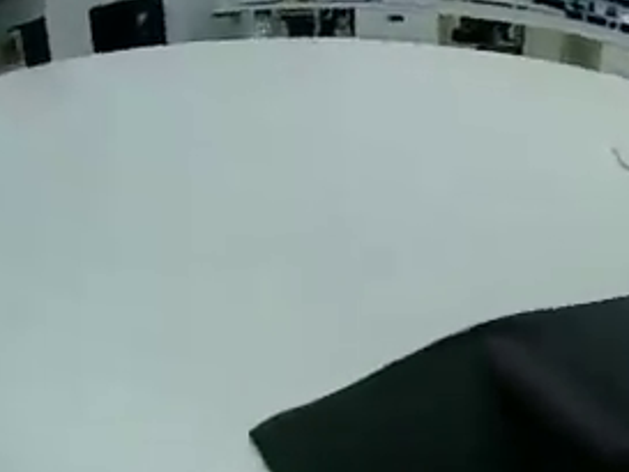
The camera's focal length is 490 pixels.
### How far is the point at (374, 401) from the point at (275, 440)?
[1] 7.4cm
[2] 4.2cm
2

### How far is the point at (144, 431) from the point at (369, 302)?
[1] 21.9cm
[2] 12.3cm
2

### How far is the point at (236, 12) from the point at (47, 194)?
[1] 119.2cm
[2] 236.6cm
2

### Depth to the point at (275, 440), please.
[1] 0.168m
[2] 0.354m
1

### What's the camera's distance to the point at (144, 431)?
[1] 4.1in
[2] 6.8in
2

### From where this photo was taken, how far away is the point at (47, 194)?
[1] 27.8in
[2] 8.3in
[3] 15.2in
3

